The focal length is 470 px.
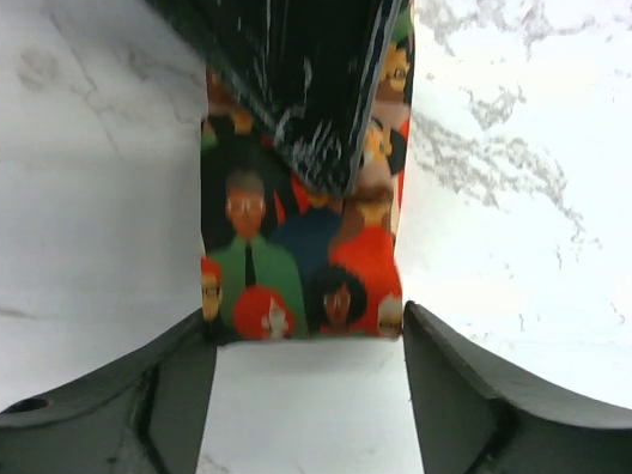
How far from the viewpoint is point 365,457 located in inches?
6.98

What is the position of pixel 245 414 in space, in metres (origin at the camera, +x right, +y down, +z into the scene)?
(-0.026, 0.066, 0.171)

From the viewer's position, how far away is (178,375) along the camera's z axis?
4.15 inches

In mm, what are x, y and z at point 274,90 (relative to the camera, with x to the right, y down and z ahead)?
(-9, -33, 109)

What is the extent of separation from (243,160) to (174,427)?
64 mm

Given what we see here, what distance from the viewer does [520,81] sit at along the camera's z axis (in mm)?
154

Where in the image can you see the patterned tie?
(302, 268)

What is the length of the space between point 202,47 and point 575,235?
0.14 m

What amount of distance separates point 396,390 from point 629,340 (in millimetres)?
90

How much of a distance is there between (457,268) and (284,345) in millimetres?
67

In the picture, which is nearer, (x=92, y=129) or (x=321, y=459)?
(x=92, y=129)

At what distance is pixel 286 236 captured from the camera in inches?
4.58

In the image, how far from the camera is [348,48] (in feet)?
0.33

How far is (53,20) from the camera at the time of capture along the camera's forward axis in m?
0.14

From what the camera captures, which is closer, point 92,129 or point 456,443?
point 456,443

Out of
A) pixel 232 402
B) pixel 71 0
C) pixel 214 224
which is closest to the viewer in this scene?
pixel 214 224

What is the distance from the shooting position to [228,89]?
112 mm

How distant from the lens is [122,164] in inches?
5.95
